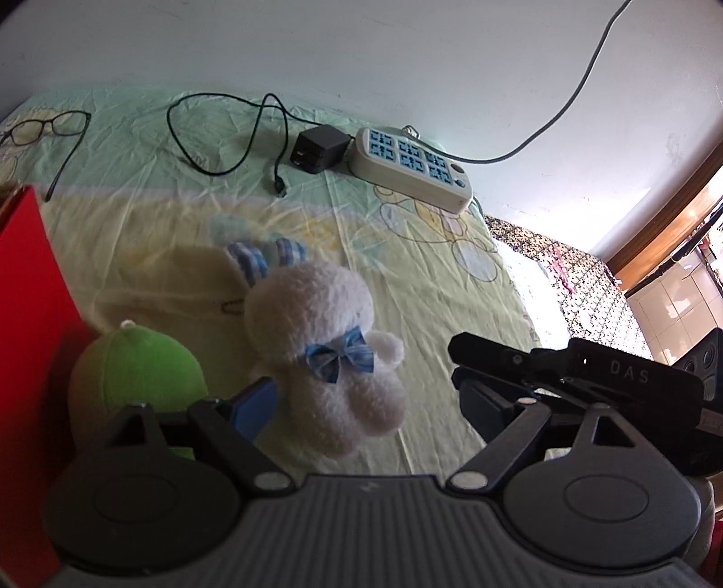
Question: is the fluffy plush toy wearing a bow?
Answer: yes, it has a blue bow on it.

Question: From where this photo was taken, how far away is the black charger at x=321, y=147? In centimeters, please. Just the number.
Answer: 33.5

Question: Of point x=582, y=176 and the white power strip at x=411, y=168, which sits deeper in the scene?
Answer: point x=582, y=176

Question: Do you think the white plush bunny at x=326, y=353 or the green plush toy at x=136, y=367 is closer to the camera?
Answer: green plush toy

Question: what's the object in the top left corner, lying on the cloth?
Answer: a pair of glasses

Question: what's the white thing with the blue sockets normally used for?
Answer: it's used to plug in several electrical devices at once.

